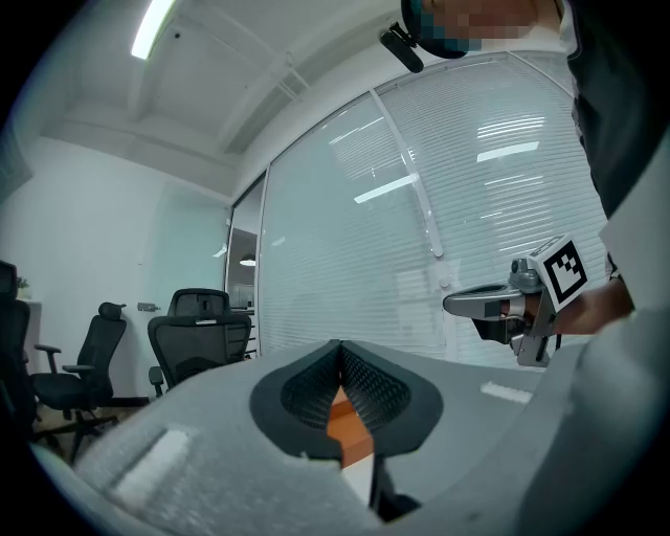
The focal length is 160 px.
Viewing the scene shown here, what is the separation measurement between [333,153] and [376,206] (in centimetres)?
50.9

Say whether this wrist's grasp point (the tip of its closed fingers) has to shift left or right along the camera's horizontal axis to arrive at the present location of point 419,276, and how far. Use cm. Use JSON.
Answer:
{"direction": "right", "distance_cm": 27.4}

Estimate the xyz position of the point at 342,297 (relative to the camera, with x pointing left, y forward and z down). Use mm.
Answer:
(-29, 656, 137)

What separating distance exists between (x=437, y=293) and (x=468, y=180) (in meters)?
0.424

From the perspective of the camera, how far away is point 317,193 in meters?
0.845

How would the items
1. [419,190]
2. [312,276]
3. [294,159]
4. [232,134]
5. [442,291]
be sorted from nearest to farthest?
[442,291], [419,190], [312,276], [294,159], [232,134]

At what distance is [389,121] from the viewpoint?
62.2cm

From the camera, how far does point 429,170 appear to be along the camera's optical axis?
1.678ft

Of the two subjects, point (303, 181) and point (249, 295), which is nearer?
point (303, 181)

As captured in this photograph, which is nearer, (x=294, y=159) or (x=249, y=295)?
(x=294, y=159)

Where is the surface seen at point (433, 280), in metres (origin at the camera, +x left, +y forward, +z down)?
(-0.318, 0.465, 0.048)

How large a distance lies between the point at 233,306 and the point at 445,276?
6.528ft

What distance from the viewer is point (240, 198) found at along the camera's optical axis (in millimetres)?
1675

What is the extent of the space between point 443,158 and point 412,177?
15.3 cm

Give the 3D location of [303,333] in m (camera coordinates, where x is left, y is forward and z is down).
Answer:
(0.166, 0.752, 0.344)

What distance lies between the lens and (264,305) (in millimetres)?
972

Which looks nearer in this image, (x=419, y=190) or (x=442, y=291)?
(x=442, y=291)

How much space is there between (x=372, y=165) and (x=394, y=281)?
543 mm

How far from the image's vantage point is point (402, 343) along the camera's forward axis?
1.608 ft

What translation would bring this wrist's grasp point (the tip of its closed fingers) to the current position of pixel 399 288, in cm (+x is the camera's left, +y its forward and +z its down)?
(-21.5, 42.2, 2.8)

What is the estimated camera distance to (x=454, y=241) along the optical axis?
17.46 inches

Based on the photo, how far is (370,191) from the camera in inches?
25.83

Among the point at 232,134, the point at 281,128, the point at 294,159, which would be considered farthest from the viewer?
the point at 232,134

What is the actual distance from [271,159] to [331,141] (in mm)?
733

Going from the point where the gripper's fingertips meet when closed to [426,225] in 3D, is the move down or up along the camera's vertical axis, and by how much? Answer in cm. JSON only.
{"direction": "up", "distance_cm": 19.0}

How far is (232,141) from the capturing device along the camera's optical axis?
1.770 m

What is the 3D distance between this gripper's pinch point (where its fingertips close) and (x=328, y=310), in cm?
59.9
